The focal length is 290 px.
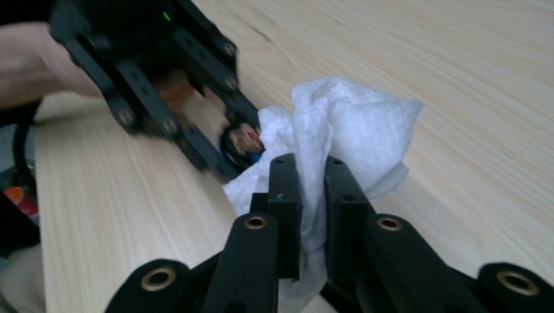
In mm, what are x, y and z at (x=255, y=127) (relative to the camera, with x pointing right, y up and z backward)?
(-11, 16, -154)

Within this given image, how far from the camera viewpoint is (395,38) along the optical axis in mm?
301

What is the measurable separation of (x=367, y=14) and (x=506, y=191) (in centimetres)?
24.7

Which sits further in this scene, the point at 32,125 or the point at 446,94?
the point at 32,125

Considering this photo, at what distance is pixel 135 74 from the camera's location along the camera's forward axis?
0.156 m

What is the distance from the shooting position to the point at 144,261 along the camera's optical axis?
0.617ft

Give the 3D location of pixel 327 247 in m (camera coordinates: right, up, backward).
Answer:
(0.014, -0.025, -0.078)

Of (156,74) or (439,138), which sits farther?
(439,138)

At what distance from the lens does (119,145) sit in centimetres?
25.8

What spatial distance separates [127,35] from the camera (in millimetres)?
156

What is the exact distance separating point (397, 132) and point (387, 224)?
0.044 metres

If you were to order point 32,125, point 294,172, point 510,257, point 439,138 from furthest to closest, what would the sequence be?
point 32,125 > point 439,138 > point 510,257 > point 294,172

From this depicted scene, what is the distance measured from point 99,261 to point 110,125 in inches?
5.42

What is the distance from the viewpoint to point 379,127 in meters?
0.098

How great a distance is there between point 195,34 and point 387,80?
0.177 metres

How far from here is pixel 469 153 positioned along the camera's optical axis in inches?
8.09

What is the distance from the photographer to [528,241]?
16.5 cm
